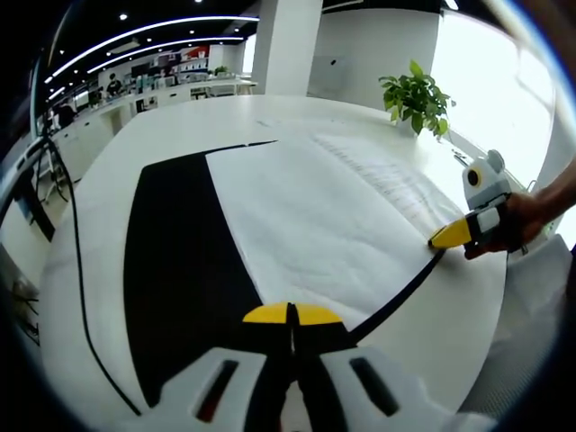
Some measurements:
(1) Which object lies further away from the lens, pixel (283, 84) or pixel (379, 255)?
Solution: Pixel (283, 84)
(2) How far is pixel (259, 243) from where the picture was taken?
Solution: Around 15.9 centimetres
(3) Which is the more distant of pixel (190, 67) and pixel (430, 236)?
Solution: Pixel (190, 67)
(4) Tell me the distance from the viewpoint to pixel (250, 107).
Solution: Around 57.1 centimetres
